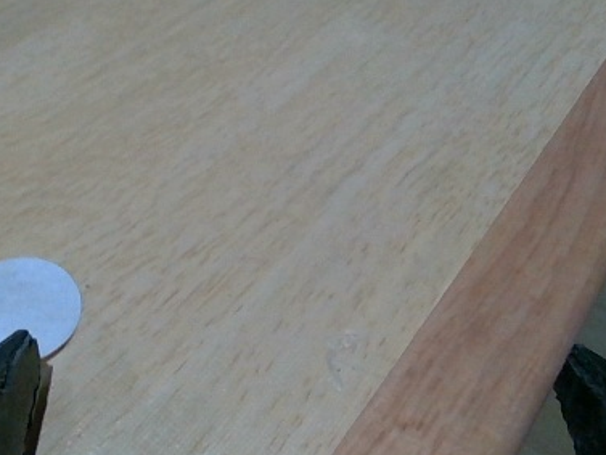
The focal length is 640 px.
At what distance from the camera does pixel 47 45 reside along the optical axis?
16.4cm

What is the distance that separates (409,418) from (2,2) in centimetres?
15.8

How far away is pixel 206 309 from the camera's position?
11.7 cm

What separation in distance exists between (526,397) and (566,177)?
57 mm

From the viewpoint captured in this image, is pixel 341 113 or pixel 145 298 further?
pixel 341 113

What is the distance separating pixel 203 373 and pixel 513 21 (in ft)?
0.446

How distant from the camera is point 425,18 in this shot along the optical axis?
184 millimetres

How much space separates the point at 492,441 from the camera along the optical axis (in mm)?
102

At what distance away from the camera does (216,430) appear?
0.103m

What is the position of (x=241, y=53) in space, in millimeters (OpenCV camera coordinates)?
(-16, -46, 167)

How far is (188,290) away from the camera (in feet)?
0.389

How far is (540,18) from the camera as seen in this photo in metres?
0.188

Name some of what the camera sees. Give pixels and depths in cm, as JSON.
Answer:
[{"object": "white round sticker", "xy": [15, 309], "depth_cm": 11.2}]

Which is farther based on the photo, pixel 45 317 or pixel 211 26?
pixel 211 26

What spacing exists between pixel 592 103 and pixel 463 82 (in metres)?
0.030

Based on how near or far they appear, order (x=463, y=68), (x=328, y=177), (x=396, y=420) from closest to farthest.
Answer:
1. (x=396, y=420)
2. (x=328, y=177)
3. (x=463, y=68)

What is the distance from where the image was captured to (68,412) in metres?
0.102

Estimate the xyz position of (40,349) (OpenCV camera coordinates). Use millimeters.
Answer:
(-46, 21, 108)
